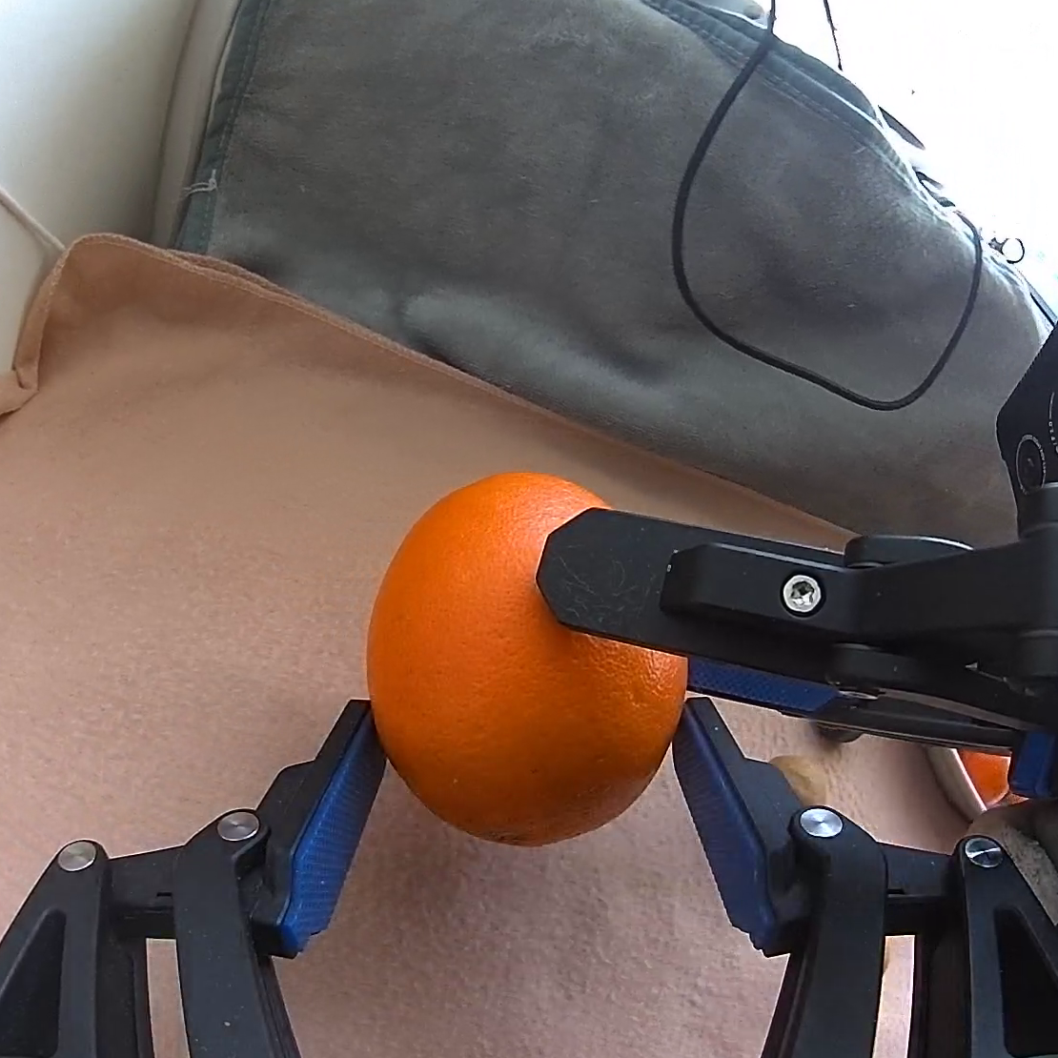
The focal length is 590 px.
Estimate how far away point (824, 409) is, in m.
0.24
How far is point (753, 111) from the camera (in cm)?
15.0
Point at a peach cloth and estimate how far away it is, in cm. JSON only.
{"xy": [105, 600], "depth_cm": 13.0}
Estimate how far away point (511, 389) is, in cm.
24.7
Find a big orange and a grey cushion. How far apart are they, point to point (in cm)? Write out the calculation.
Big orange: pixel (529, 730), depth ≈ 8.7 cm
Grey cushion: pixel (449, 140), depth ≈ 18.1 cm
Offset in the image plane ≈ 18.8 cm
Depth offset = 18.1 - 8.7 = 9.4 cm
Total distance = sqrt(offset in the image plane^2 + depth offset^2) = sqrt(18.8^2 + 9.4^2) = 21.0 cm
